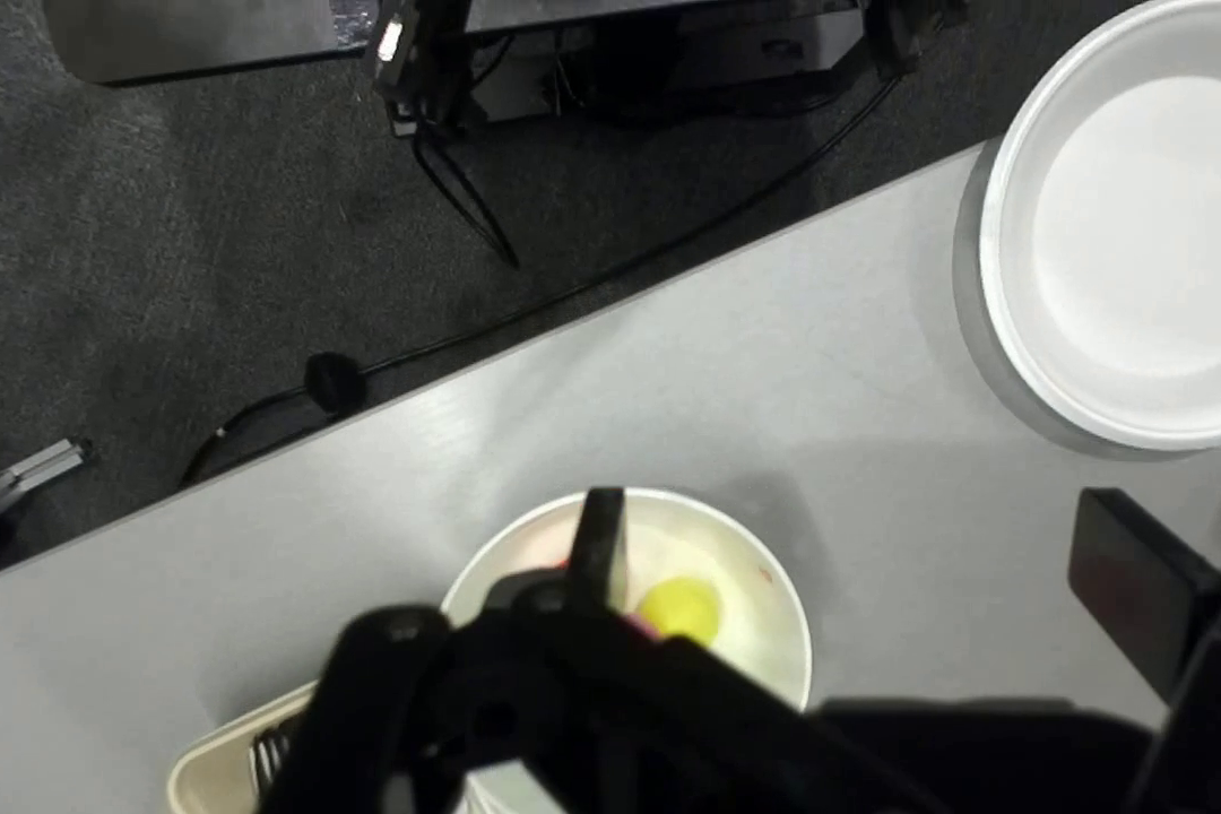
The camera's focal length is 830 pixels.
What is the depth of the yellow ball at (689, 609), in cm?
43.1
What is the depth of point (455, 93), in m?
0.461
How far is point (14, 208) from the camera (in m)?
1.148
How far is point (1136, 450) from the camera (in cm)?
46.3
